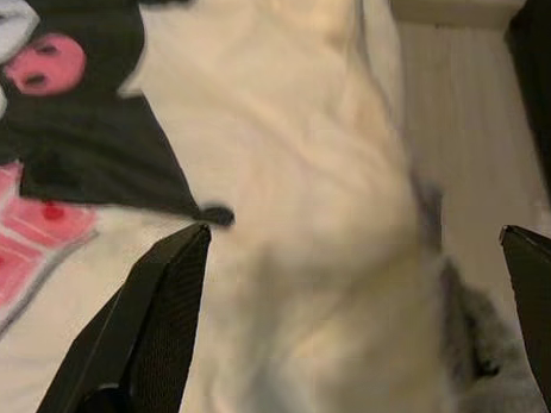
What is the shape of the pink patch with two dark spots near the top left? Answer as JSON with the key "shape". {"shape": "oval"}
Check whether the distance from the camera to the spot at pixel (544, 121) exceeds 30 centimeters. Return a boolean. True
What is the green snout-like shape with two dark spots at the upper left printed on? It's pink, not green; on fabric.
In terms of distance from the camera, does the quilt at pixel (288, 139) exceed the spot at pixel (540, 382)? Return a boolean. True
How far does the camera sit from the spot at pixel (133, 6) (centimetres)? Roughly is fine. Use a full sentence. The range from the camera to the spot at pixel (133, 6) is 25 centimeters.
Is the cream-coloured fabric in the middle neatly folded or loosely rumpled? Loosely rumpled
